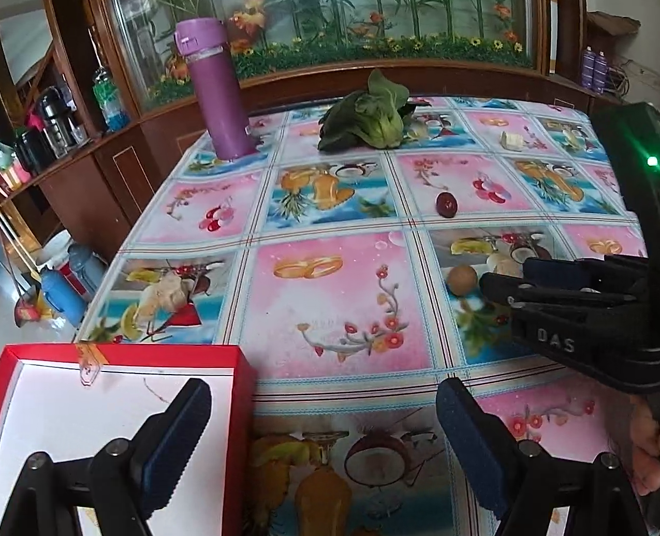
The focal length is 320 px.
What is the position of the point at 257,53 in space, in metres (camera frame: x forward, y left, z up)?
(1.026, 0.277, 0.855)

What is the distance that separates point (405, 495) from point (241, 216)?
0.923 ft

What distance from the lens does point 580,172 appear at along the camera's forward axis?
1.062 feet

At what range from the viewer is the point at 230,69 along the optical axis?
1.164ft

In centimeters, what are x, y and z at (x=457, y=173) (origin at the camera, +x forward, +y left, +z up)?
(32.7, -14.3, 10.9)

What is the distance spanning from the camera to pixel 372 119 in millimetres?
354

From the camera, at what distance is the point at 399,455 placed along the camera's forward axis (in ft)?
0.459

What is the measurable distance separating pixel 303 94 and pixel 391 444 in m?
1.207

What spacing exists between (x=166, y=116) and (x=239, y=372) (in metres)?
1.305

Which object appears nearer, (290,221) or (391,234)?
(391,234)

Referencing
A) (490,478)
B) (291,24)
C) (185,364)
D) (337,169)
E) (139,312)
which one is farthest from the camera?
(291,24)

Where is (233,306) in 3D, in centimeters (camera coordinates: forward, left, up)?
(22.8, 7.2, -2.8)

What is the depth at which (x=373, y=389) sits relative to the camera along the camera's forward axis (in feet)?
0.557

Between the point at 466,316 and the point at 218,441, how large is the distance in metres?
0.170

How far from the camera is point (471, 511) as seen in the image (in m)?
0.110

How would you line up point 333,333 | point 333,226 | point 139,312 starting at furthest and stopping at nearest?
point 333,226
point 139,312
point 333,333

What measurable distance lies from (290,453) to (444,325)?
4.84 inches

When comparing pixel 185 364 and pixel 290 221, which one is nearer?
pixel 185 364

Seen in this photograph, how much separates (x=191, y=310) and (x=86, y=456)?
0.139 m

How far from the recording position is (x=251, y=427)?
0.160 meters

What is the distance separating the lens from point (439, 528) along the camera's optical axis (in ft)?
0.353

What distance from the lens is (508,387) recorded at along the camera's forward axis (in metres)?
0.156

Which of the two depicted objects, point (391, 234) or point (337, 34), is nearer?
point (391, 234)
